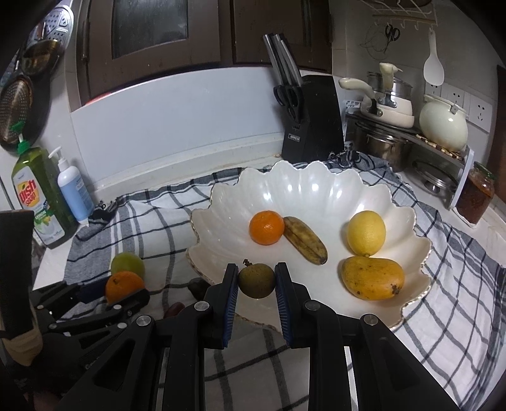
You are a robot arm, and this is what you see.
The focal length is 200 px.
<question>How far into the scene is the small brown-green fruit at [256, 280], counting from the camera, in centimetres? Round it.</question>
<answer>Close to 11 cm.</answer>
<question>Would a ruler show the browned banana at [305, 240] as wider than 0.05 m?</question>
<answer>no</answer>
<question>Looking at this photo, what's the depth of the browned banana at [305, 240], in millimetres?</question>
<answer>I'd say 227 mm.</answer>
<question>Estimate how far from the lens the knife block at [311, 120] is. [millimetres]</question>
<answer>It's roughly 384 mm from the lens.</answer>
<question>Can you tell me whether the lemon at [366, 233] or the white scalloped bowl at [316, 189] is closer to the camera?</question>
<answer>The nearer one is the lemon.</answer>
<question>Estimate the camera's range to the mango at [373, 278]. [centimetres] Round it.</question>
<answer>I'd estimate 16 cm.</answer>
